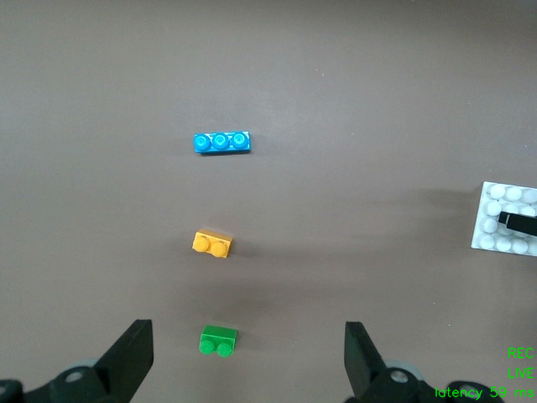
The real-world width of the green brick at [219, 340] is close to 6.5 cm.
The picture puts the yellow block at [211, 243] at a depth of 56.6 cm.
